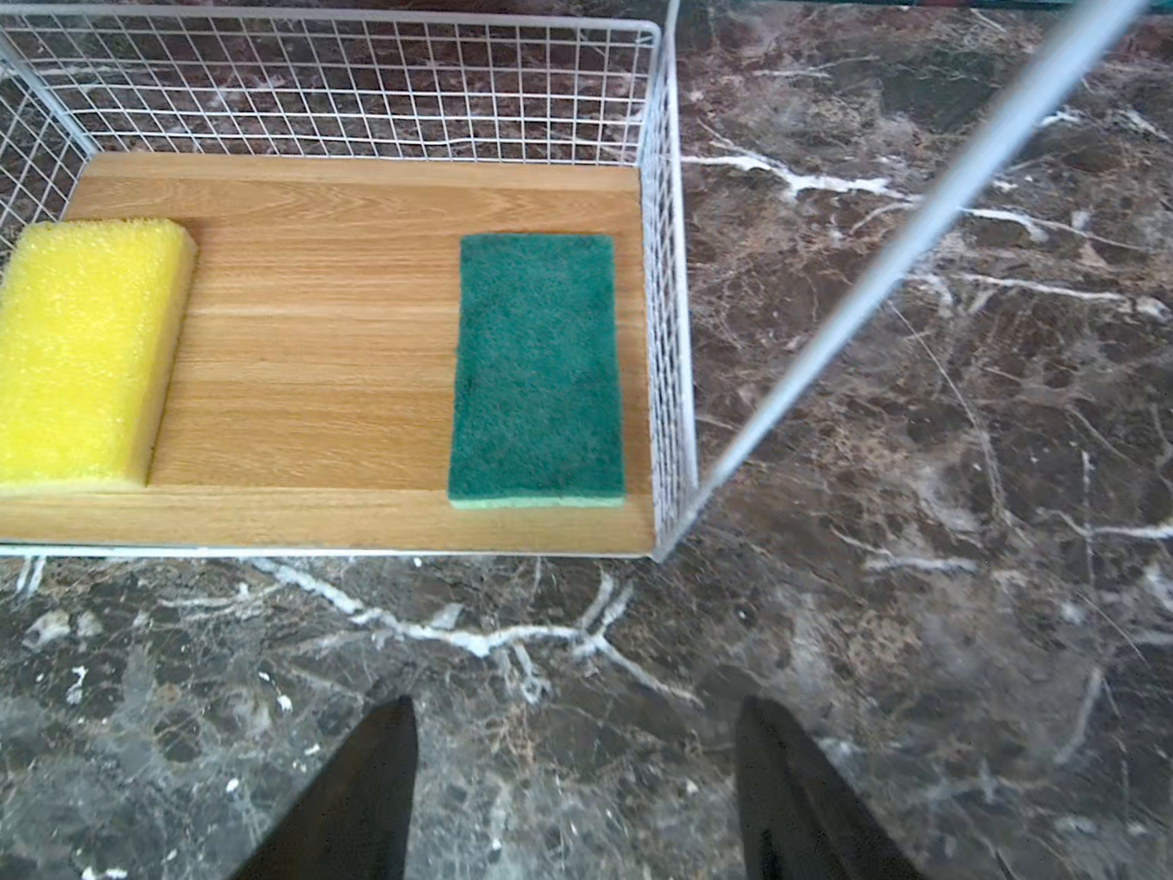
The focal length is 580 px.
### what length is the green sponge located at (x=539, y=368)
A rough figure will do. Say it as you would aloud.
Five inches

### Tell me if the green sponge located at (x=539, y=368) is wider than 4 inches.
No

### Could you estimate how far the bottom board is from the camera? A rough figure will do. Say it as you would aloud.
Eleven inches

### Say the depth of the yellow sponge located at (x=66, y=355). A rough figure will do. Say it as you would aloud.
Nine inches

